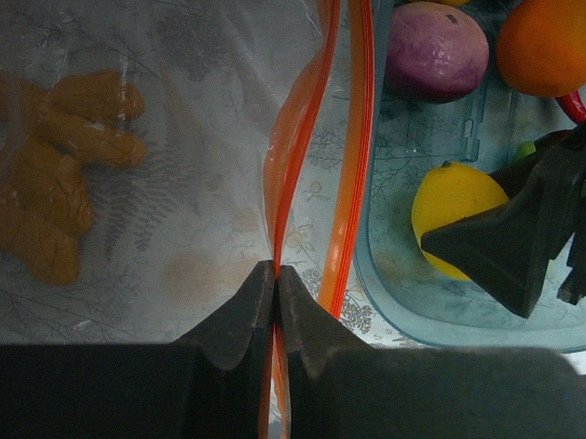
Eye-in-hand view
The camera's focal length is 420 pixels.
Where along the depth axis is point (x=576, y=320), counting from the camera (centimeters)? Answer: 38.0 centimeters.
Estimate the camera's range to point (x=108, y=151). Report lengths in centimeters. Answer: 23.5 centimeters.
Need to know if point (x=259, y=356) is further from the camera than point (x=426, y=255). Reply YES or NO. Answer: NO.
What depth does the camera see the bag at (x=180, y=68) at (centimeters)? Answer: 28.3 centimeters.
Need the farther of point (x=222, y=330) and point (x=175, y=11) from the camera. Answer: Point (x=175, y=11).
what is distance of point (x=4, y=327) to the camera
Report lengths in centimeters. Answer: 26.2 centimeters.
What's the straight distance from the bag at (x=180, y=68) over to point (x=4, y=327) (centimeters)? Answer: 20.4 centimeters.
